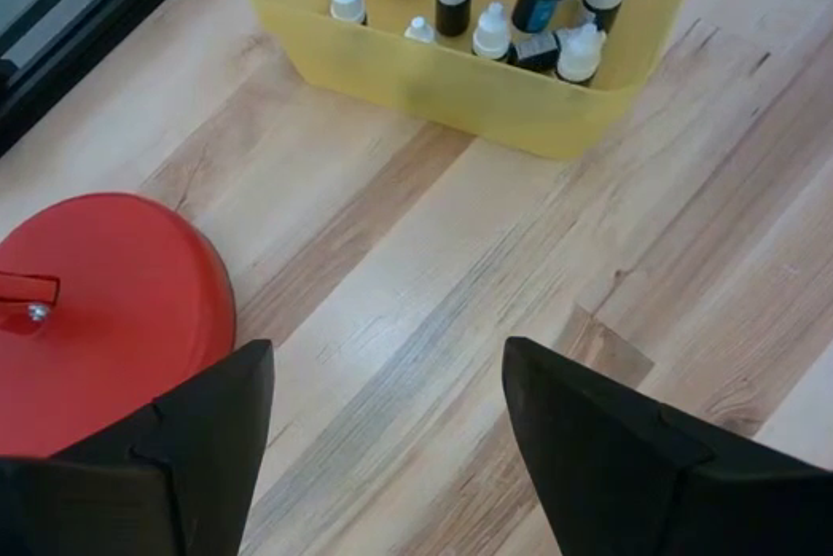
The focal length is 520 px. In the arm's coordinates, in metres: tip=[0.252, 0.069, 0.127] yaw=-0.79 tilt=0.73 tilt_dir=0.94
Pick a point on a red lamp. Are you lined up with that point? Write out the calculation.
Red lamp: pixel (94, 325)
Going straight down, the gripper lands at: (408, 422)
Offset right in the picture ≈ -0.147 m
Offset up in the picture ≈ 0.045 m
Picture right, in the arm's axes = (cos(yaw), sin(yaw)) = (cos(-0.79), sin(-0.79)) = (0.704, -0.710)
Picture up, in the arm's axes = (-sin(yaw), cos(yaw)) = (0.710, 0.704)
Move = offset right * picture right + offset up * picture up = -0.147 * (0.704, -0.710) + 0.045 * (0.710, 0.704) = (-0.072, 0.136) m
Target = tip + move = (0.252, 0.069) + (-0.072, 0.136) = (0.180, 0.205) m
Distance to move = sqrt((-0.072)^2 + 0.136^2) = 0.154 m
Lined up (within 0.02 m)? 0.154 >= 0.02, so no
